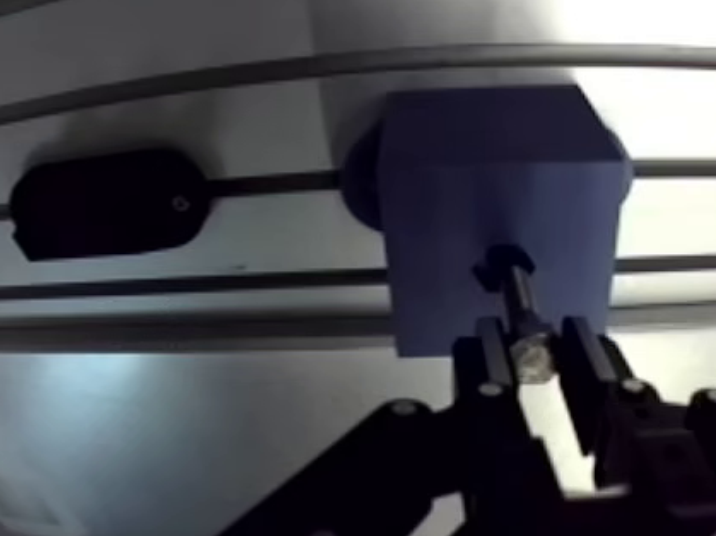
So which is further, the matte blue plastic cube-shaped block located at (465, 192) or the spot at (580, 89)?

The spot at (580, 89) is farther.

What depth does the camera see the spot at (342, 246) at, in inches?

Depth: 11.5 in.

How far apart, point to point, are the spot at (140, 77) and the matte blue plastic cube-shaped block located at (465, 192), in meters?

Around 0.147 m.

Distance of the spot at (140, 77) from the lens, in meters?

0.253 m, roughly.

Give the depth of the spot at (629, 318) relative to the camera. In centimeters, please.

It's 29.6 cm away.

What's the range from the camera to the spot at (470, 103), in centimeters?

The camera is 22.8 cm from the spot at (470, 103).

